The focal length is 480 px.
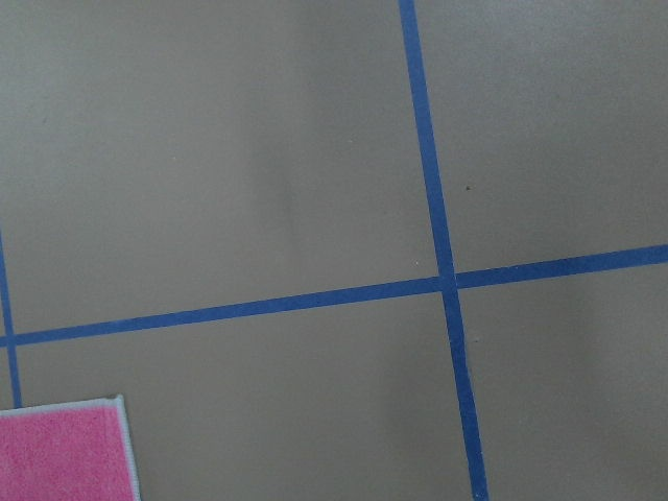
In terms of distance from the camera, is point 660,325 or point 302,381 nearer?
point 660,325

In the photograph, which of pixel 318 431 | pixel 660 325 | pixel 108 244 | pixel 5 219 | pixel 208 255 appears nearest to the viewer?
pixel 660 325

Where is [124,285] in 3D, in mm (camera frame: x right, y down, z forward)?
(-171, 30, 394)

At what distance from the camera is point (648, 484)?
0.273 m

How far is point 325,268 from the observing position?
0.337 m

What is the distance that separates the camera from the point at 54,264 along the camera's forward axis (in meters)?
0.419

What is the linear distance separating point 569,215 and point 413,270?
0.099 metres

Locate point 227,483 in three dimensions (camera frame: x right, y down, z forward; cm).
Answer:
(-8.1, 17.7, 36.1)

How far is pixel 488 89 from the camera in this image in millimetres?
302

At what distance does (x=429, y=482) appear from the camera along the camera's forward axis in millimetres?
313

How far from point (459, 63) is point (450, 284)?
5.58 inches

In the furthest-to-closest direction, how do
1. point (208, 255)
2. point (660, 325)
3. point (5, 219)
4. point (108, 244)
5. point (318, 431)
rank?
point (5, 219), point (108, 244), point (208, 255), point (318, 431), point (660, 325)

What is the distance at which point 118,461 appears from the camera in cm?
39.3

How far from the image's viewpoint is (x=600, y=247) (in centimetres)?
28.2

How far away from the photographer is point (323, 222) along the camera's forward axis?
0.338 metres

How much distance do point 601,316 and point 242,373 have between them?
0.796ft

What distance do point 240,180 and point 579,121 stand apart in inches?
9.02

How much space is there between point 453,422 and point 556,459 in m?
0.063

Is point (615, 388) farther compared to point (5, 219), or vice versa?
point (5, 219)

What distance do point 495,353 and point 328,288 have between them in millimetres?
117

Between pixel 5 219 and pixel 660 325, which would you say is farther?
pixel 5 219

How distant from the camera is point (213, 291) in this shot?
0.366m

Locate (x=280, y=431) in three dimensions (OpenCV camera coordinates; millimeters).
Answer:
(-39, 132, 347)
